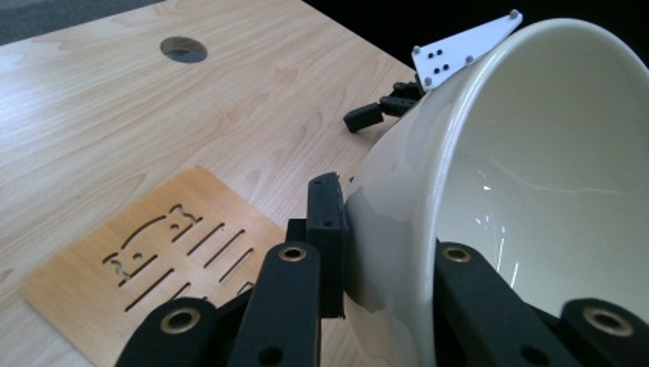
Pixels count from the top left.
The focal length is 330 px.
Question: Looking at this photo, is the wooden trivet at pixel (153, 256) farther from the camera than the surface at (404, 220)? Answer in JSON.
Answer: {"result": true}

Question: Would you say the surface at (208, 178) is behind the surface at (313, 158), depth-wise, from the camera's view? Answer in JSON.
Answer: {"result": false}

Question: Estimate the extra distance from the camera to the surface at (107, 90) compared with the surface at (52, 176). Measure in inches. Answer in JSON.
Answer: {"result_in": 2.5}

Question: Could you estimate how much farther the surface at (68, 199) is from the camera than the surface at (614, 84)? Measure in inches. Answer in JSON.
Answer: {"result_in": 4.4}

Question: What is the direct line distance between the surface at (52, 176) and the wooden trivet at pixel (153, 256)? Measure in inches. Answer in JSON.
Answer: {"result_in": 3.9}

